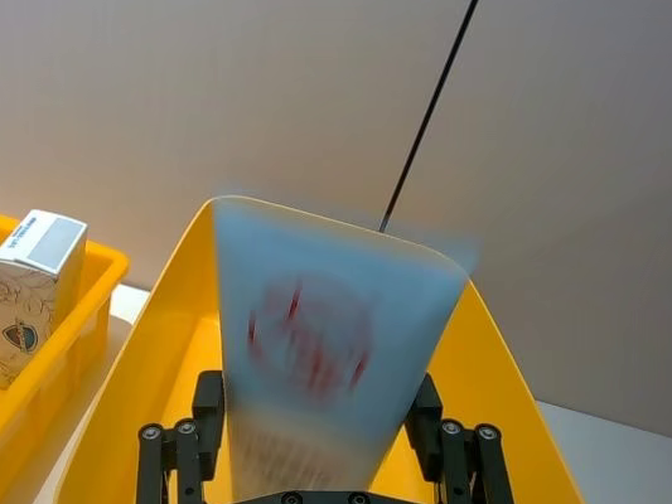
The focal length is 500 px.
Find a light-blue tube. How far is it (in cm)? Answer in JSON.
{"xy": [323, 320], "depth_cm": 14.2}
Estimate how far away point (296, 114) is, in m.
0.355
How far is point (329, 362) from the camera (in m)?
0.146
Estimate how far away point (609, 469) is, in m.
0.414
